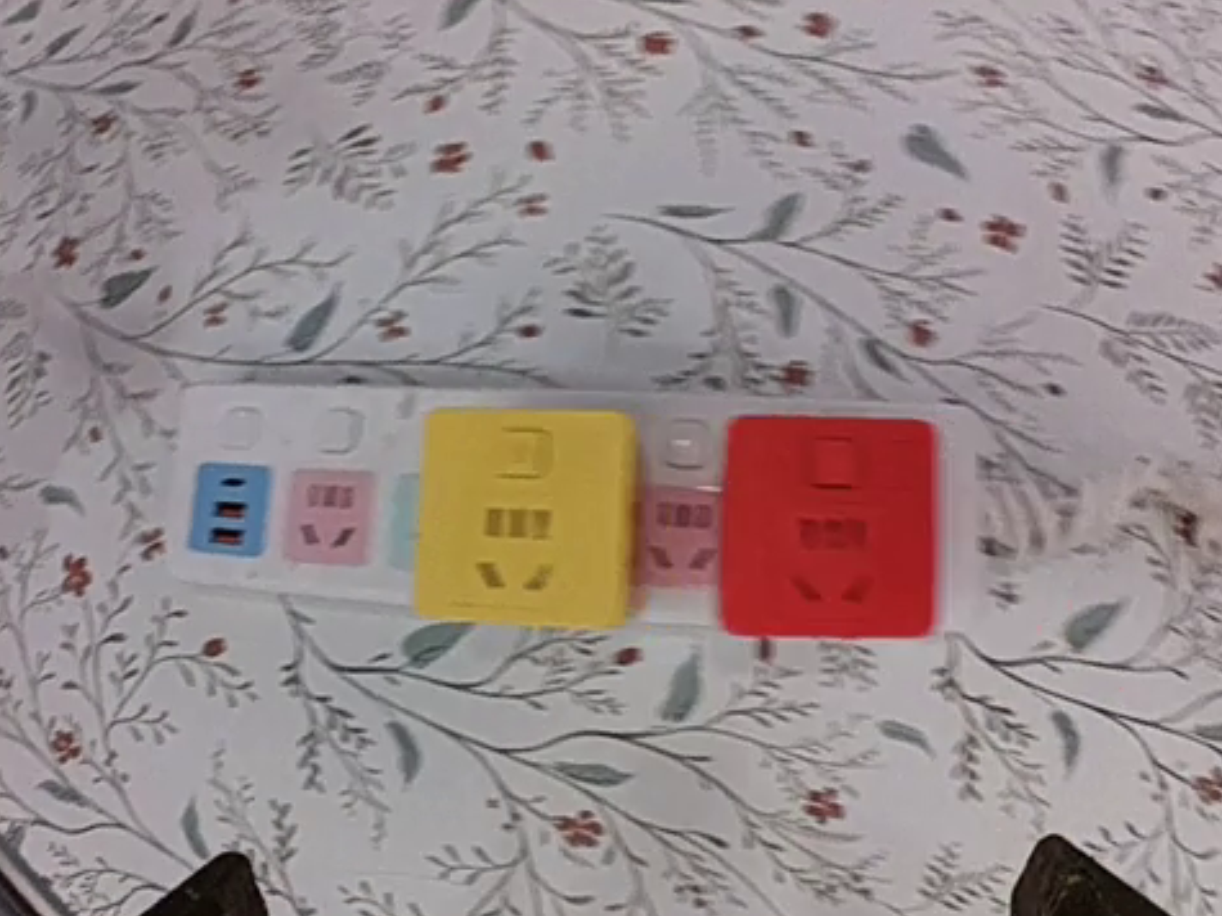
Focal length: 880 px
<question>I'd like to know the width of the yellow cube at (526, 487). Give it in cm.</question>
<answer>Roughly 5.9 centimetres.</answer>
<question>Let me know the depth of the yellow cube at (526, 487). Give it in cm.</question>
<answer>Roughly 23.6 centimetres.</answer>
